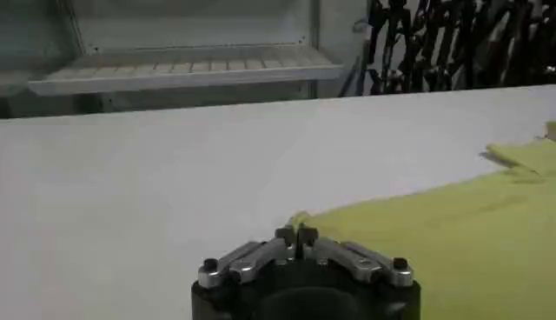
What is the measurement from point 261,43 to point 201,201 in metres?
1.070

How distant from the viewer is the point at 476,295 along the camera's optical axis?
0.602ft

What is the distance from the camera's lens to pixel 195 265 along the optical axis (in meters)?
0.201

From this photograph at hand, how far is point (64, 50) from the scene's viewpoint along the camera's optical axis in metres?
0.977

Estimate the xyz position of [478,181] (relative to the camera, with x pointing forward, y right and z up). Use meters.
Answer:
(0.289, 0.203, -0.018)

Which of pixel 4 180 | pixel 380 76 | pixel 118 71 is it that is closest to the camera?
pixel 4 180

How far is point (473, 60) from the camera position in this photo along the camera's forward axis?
4.174 ft

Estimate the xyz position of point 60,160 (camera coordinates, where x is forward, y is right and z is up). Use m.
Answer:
(0.319, -0.245, 0.004)

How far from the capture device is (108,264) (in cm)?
20.1

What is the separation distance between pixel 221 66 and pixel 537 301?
0.908 m

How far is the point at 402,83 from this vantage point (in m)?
1.022

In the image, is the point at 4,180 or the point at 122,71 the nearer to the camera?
the point at 4,180

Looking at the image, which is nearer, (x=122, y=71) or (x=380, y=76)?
(x=122, y=71)

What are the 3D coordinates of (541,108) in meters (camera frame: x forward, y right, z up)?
(0.460, 0.424, 0.089)

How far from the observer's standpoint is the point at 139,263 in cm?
20.3

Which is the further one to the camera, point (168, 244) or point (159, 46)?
point (159, 46)

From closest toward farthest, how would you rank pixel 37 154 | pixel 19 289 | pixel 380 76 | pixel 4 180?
1. pixel 19 289
2. pixel 4 180
3. pixel 37 154
4. pixel 380 76

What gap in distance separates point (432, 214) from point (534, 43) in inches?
52.20

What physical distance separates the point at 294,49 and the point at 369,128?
2.718 ft

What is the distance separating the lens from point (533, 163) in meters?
0.315

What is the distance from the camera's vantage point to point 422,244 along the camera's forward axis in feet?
0.717

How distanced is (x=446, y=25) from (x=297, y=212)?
3.891 feet

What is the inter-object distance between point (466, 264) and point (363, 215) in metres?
0.080
